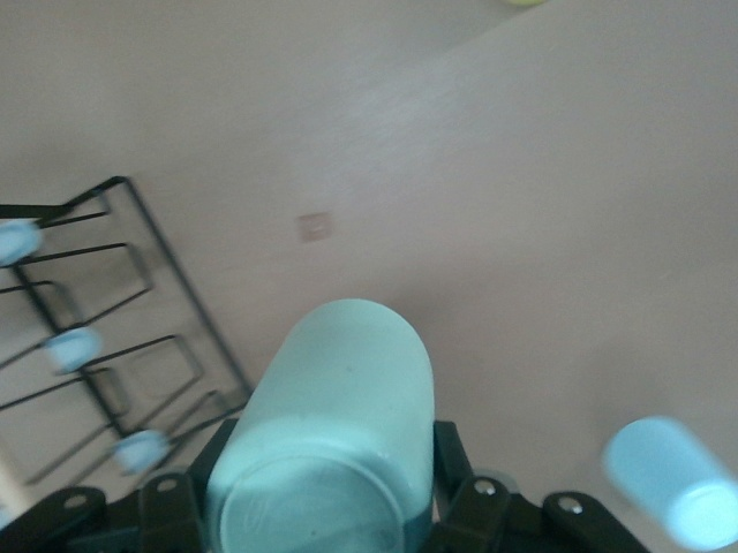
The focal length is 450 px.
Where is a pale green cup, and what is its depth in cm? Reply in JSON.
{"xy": [336, 393], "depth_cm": 12.1}
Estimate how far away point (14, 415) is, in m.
0.415
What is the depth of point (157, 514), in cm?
10.0
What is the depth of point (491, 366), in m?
0.395
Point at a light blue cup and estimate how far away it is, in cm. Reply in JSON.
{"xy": [675, 477], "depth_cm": 33.0}
